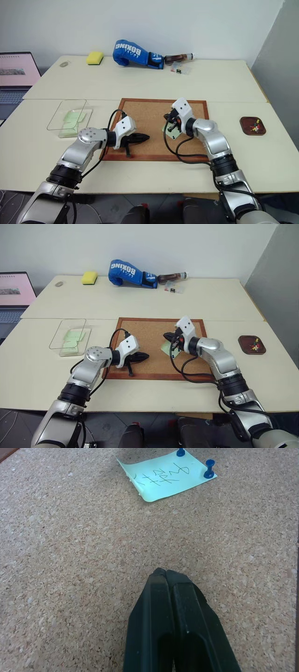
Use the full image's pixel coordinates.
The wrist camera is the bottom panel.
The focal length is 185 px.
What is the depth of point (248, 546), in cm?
11.3
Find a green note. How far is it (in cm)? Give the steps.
Location: (163, 476)
Endpoints: (130, 480), (211, 467)
Size in pixels = sqrt((211 - 130)^2 + (480 - 467)^2) = 82 px
Physical size: about 6.3 cm
Distance from the camera = focal length * physical size / size in pixels = 185 * 6.3 / 82 = 14.2 cm
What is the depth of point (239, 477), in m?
0.144
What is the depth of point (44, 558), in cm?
11.6
